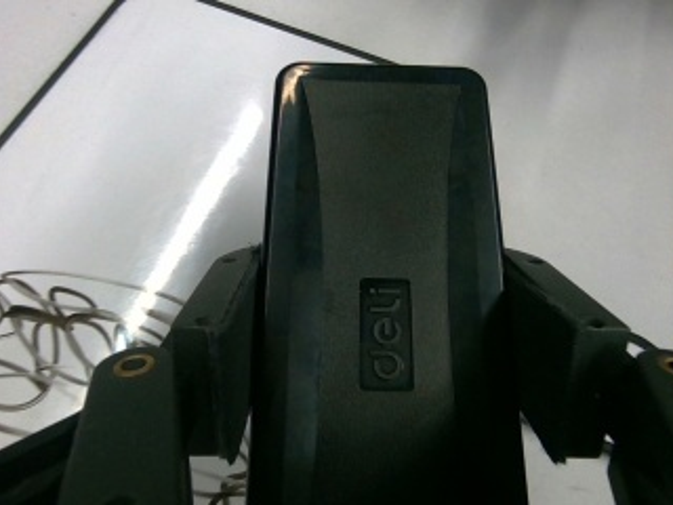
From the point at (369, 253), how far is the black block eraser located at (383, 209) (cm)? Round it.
1 cm
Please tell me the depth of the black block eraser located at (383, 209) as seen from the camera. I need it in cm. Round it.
8 cm
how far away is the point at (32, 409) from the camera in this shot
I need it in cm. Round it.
13 cm
